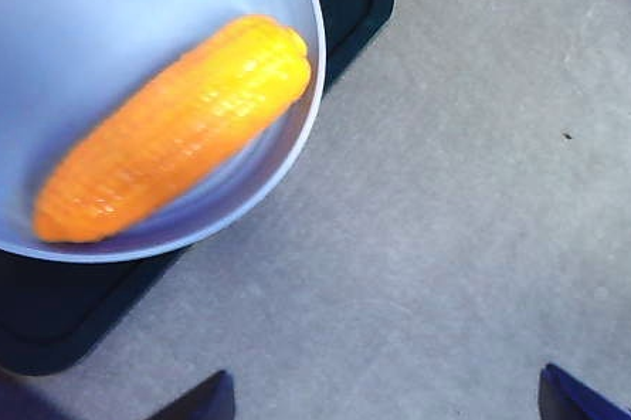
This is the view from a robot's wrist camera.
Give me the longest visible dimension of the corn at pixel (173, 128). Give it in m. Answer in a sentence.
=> The longest visible dimension of the corn at pixel (173, 128) is 0.135 meters.
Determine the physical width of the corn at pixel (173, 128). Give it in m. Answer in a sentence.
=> Side to side, the width of the corn at pixel (173, 128) is about 0.044 meters.
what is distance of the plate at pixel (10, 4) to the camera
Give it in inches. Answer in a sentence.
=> The plate at pixel (10, 4) sits 11.2 inches from the camera.
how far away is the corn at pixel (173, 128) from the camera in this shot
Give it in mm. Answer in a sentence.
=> The corn at pixel (173, 128) is at a depth of 260 millimeters.
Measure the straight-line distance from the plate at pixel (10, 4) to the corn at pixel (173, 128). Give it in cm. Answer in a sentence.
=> From the plate at pixel (10, 4) to the corn at pixel (173, 128) it is 10.2 centimeters.
